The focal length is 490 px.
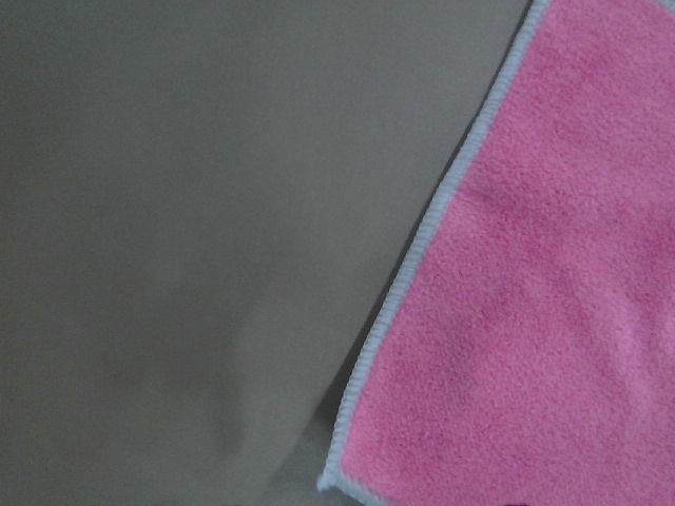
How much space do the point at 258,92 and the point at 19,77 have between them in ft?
0.269

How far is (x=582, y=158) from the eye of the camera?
19.9 cm

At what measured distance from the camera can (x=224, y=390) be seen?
6.82 inches

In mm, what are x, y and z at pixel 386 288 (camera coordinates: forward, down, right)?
(185, 13, 18)

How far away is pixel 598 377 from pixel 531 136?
100mm

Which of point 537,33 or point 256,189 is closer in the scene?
point 256,189

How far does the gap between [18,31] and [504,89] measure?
18.1 centimetres

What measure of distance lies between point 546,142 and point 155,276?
0.524ft

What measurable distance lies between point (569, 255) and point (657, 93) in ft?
0.273

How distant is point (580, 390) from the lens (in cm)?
19.3

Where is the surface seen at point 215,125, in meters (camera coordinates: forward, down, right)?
(0.178, -0.047, -0.044)

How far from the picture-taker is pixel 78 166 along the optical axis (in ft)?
0.558

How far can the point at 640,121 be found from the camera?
20.5cm

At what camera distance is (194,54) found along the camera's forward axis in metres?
0.179

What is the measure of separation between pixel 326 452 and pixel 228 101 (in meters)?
0.133

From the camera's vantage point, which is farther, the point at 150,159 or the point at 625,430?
the point at 625,430

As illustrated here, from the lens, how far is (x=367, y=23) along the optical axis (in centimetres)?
19.0

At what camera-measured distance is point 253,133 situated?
18.0cm

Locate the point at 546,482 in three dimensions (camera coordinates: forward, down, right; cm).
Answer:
(18.8, 8.8, 8.1)

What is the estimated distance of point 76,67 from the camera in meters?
0.172

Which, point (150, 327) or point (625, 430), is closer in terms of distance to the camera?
point (150, 327)
